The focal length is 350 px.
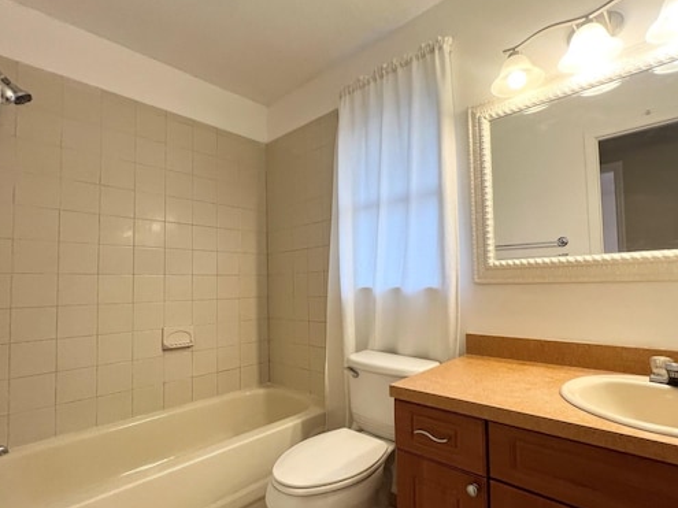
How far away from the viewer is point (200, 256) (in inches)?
89.5

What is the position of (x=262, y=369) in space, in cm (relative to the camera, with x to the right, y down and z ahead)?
(-52, 81, 248)

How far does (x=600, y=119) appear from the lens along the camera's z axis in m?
1.15

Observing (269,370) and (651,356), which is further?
(269,370)

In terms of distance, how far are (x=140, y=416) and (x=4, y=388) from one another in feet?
1.90

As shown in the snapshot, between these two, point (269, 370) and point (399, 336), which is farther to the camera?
point (269, 370)

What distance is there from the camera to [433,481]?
0.95 meters

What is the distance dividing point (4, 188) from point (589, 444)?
237cm

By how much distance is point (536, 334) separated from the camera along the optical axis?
4.08ft

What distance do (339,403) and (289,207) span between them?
130 cm

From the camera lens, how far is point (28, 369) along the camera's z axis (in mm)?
1725

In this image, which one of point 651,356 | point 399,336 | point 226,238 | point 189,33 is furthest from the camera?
point 226,238

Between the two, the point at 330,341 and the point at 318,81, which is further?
the point at 318,81

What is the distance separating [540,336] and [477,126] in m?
0.89

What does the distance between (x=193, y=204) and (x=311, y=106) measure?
38.0 inches

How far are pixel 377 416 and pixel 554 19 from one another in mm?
1739

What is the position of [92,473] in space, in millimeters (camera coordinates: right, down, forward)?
(-1175, 1065, 1766)

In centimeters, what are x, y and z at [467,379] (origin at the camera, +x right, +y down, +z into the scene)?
(42, 40, 106)

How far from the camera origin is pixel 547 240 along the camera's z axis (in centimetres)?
124

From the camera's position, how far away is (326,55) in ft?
6.77

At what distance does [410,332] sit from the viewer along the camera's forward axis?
1.60 meters

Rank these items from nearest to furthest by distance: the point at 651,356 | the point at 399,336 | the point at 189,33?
the point at 651,356 → the point at 399,336 → the point at 189,33

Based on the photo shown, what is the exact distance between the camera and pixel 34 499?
1594 mm
